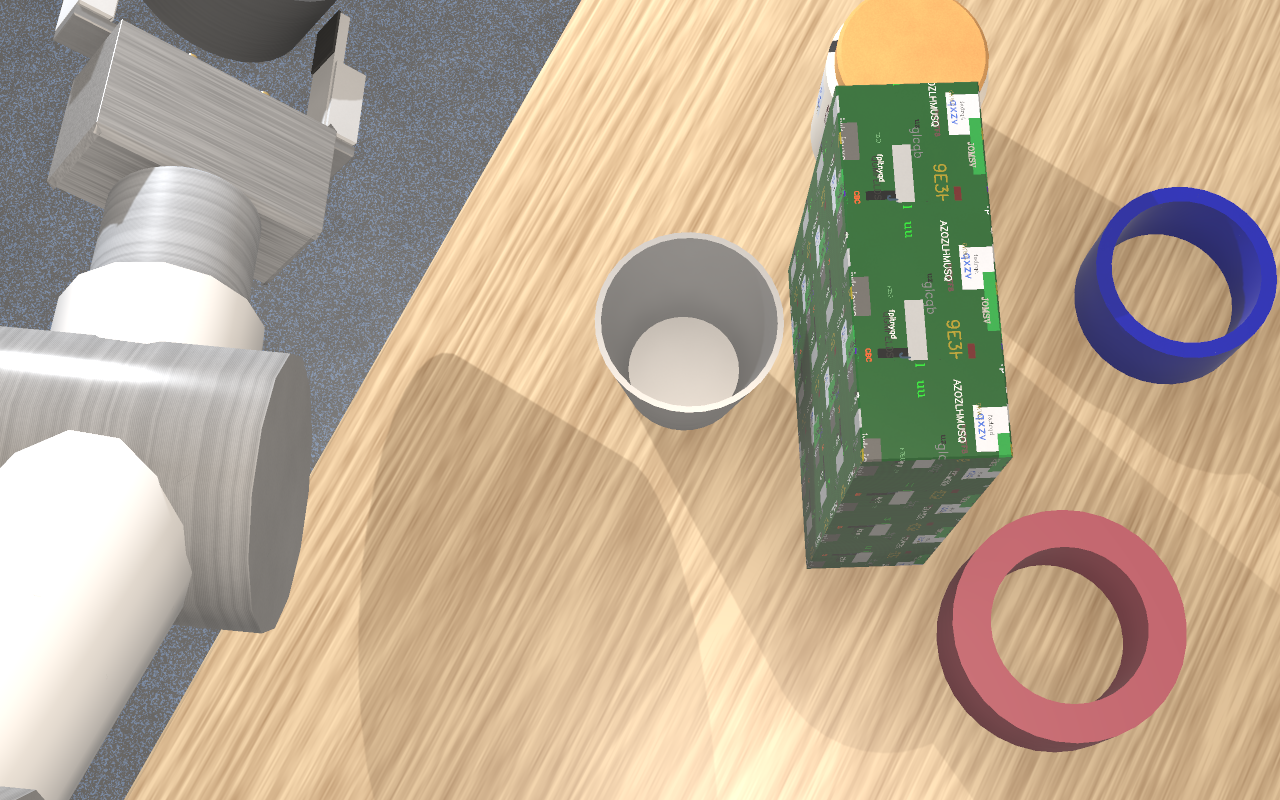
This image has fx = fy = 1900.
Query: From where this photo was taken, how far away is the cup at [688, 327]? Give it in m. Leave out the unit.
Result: 0.997
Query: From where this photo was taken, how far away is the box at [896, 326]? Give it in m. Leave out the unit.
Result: 0.759
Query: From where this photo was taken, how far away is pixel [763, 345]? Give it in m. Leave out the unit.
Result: 0.938
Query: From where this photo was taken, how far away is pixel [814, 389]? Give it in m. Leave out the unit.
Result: 0.903
